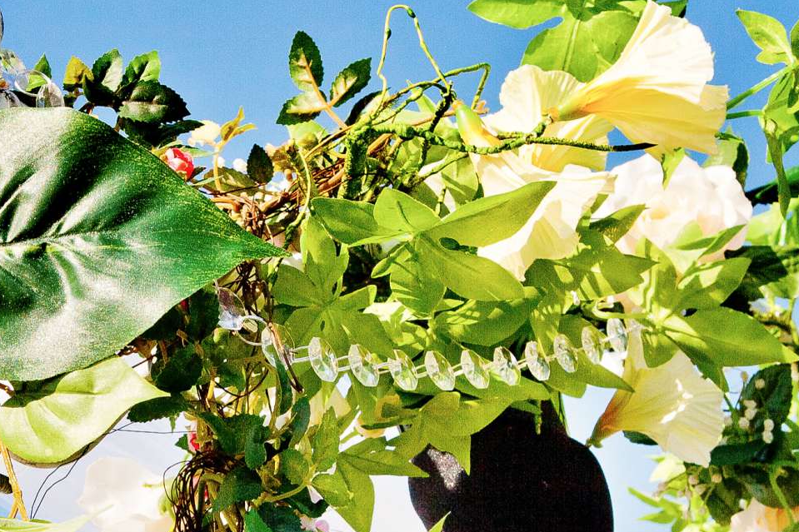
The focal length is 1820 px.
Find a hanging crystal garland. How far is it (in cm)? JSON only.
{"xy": [461, 365], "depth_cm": 92.1}
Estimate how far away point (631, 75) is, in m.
0.93
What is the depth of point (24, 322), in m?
0.71
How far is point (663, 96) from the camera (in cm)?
92.6
